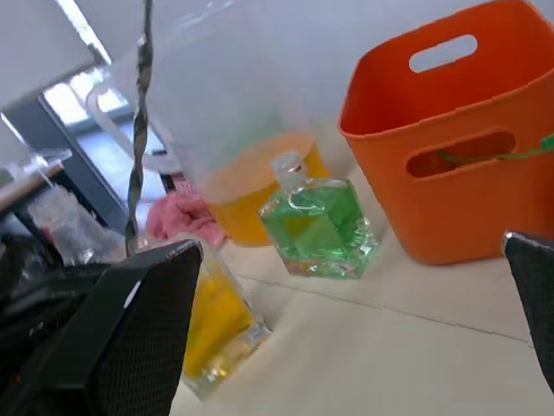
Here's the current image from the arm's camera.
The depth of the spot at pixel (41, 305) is 18.0 centimeters.
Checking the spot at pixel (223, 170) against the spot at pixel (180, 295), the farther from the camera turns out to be the spot at pixel (223, 170).
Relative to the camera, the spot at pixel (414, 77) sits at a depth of 51.9 centimeters.
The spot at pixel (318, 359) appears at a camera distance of 36.8 centimeters.
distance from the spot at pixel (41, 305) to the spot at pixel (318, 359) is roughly 24.3 centimeters
